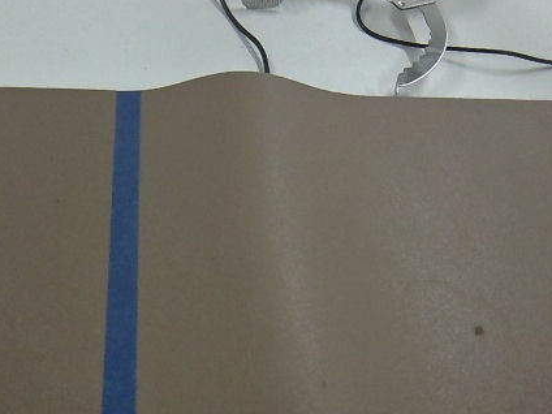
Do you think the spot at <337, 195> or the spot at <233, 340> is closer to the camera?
It looks like the spot at <233, 340> is nearer.
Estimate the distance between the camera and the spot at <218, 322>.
About 196 mm.
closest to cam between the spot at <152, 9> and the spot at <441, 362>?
The spot at <441, 362>.
